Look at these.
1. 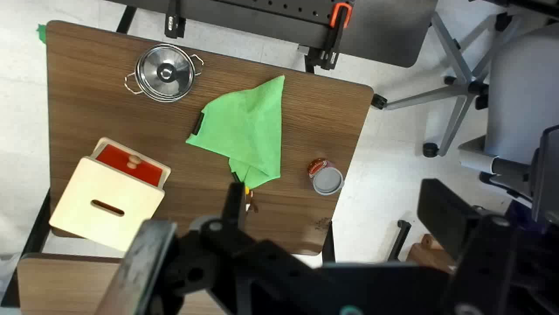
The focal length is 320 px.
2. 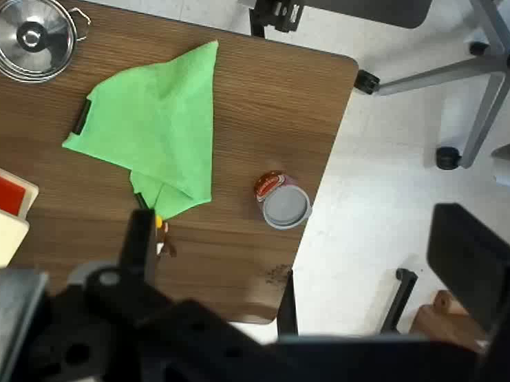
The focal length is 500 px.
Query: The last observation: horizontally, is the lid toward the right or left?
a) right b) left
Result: b
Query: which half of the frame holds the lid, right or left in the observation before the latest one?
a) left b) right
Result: a
